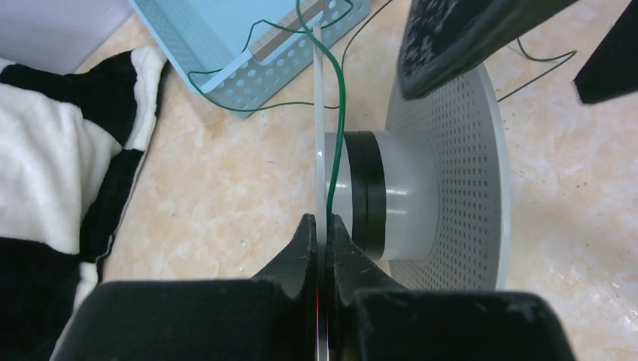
> Report the point-to-point distance between the spot at x=541, y=341 and the spot at x=232, y=116. Answer in cm. Answer in JSON.
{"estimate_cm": 38.4}
> What's the camera depth reading for the spot at x=46, y=338? Answer in cm. Answer in JSON.
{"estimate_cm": 33.8}
> Give the 3D distance separating the spot at x=128, y=37 and the spot at x=383, y=181. Answer in cm. Answer in JSON.
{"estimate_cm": 48.2}
> i need the depth for the spot at x=541, y=341
Answer in cm. Answer in JSON.
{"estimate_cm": 3.0}
> Next: the spot at x=128, y=37 or the spot at x=283, y=183, which is closer to the camera? Answer in JSON.
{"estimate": "spot at x=283, y=183"}
